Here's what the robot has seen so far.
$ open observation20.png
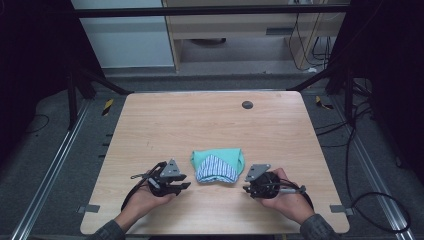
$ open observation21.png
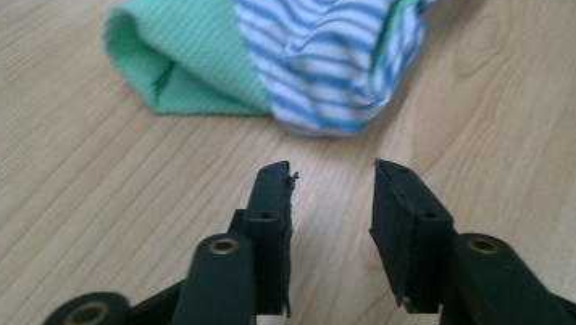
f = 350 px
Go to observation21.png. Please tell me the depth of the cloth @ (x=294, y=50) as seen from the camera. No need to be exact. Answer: 6 inches
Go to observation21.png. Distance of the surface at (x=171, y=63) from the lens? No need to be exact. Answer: 6 inches
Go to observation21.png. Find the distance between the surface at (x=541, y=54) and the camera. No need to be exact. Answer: 6 inches
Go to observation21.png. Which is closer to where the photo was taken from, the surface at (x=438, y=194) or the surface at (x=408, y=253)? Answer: the surface at (x=408, y=253)
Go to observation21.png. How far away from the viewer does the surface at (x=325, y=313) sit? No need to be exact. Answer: 5 inches
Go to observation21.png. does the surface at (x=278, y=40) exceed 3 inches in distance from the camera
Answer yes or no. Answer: yes
